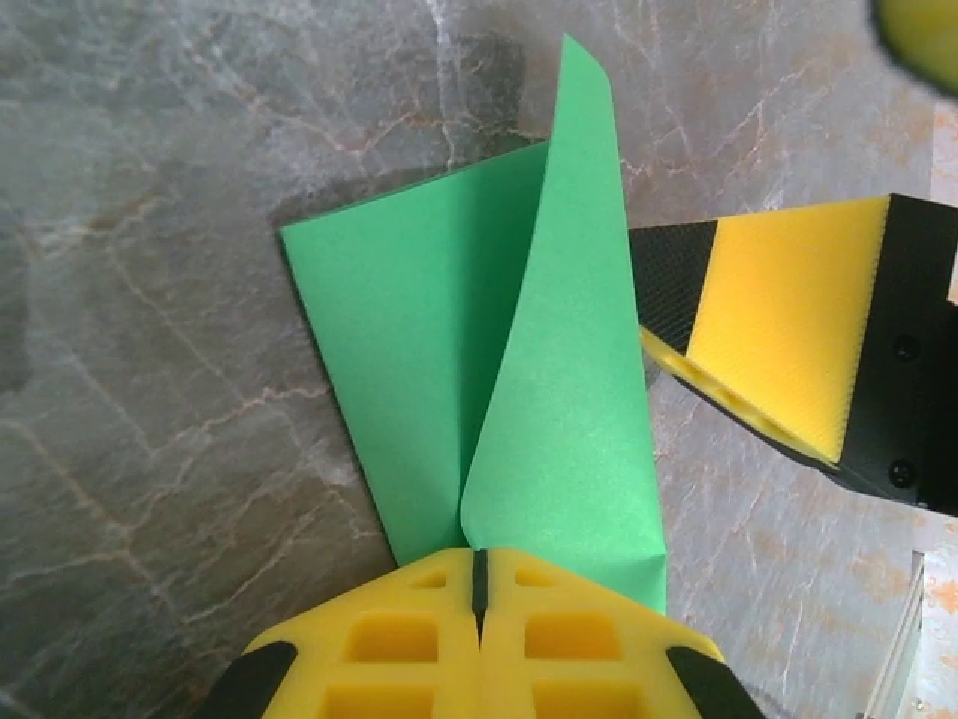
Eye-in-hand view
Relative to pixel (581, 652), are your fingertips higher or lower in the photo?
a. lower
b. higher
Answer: b.
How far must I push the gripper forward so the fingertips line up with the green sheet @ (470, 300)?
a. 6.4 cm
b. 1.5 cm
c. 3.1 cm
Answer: b.
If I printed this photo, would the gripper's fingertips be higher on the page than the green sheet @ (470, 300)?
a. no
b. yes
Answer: a.
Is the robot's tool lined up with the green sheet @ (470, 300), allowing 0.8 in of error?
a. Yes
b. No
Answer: b.
